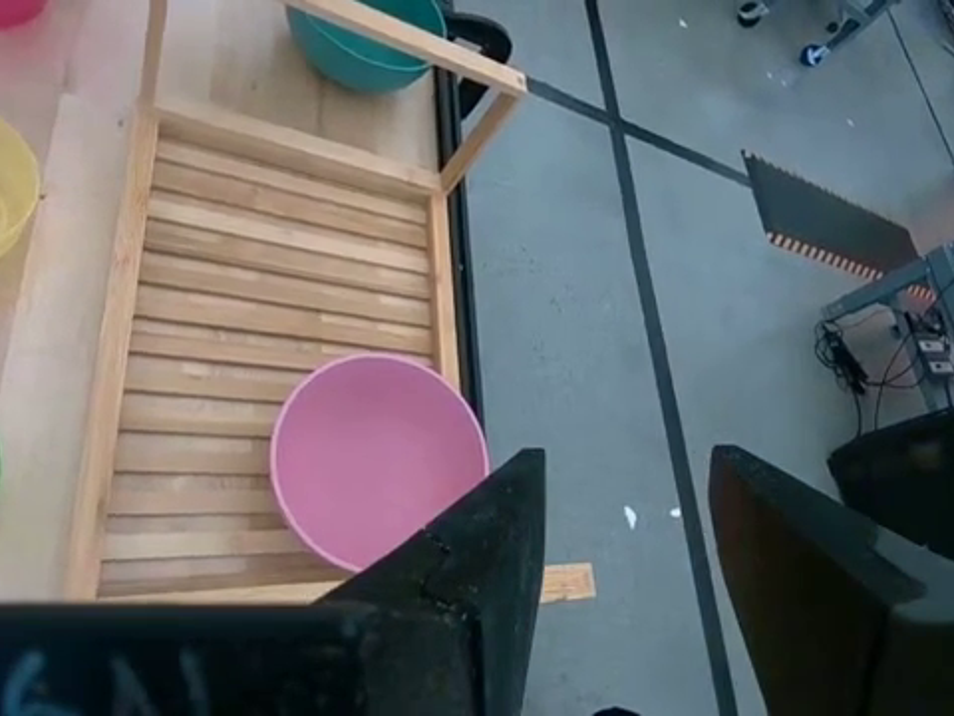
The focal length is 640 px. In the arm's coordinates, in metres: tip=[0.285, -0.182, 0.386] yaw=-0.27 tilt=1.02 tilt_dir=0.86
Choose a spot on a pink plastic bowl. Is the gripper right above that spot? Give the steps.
Pink plastic bowl: at (376, 448)
Where the gripper would land: (214, 653)
Offset right in the picture ≈ 0.073 m
Offset up in the picture ≈ 0.144 m
Picture right, in the arm's axes = (cos(yaw), sin(yaw)) = (cos(-0.27), sin(-0.27)) = (0.964, -0.267)
Picture up, in the arm's axes = (-sin(yaw), cos(yaw)) = (0.267, 0.964)
Move = offset right · picture right + offset up · picture up = 0.073 · (0.964, -0.267) + 0.144 · (0.267, 0.964) = (0.109, 0.119) m
New position = tip + move = (0.285, -0.182) + (0.109, 0.119) = (0.394, -0.063) m
Distance to move = √(0.109² + 0.119²) = 0.161 m
Lined up (within 0.02 m)? 0.161 ≥ 0.02, so no
